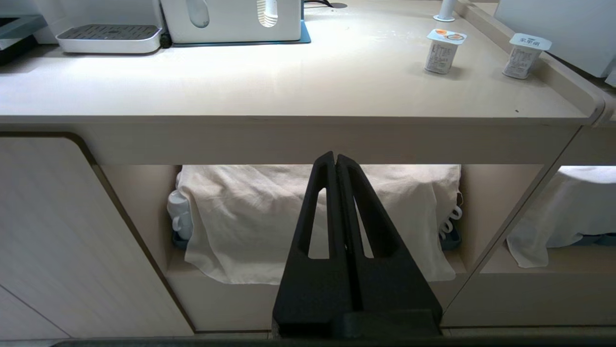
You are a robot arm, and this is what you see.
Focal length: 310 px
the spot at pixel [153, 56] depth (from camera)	0.619 metres
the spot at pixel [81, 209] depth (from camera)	0.592 metres
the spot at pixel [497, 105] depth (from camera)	0.505 metres
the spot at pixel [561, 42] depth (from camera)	0.615 metres
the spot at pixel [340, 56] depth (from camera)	0.638 metres
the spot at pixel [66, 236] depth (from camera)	0.648 metres
